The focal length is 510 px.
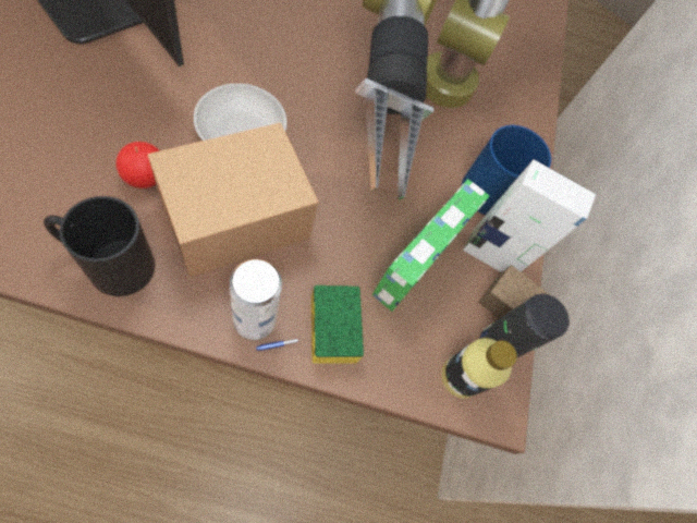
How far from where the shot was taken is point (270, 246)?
66.8 centimetres

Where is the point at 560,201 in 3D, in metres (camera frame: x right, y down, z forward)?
(0.240, -0.068, 0.574)

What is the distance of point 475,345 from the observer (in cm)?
58.2

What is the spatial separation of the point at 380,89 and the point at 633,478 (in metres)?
0.66

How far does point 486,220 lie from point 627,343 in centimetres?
37.8

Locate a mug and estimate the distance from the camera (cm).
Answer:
[512, 156], 76.5 cm

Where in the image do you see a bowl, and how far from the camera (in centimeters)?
[235, 110], 76.0 centimeters

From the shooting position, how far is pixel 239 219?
1.912 ft

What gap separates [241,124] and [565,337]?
76.5cm

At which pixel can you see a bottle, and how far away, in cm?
(478, 367), 56.7 cm

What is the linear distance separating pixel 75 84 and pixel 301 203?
0.41 m

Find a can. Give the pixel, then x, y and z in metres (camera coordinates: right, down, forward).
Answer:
(530, 324), at (0.201, 0.069, 0.559)

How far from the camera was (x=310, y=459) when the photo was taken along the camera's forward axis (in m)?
1.45

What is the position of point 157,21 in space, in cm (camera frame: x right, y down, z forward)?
(-24.2, -30.4, 64.1)

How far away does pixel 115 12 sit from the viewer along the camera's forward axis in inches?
31.02

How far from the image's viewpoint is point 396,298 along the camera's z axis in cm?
63.8

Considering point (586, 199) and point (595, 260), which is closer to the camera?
point (586, 199)

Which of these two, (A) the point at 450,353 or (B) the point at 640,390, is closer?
(A) the point at 450,353

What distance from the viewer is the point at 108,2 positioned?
2.602 ft

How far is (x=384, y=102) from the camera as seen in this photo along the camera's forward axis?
22.49 inches

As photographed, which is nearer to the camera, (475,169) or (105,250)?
(105,250)
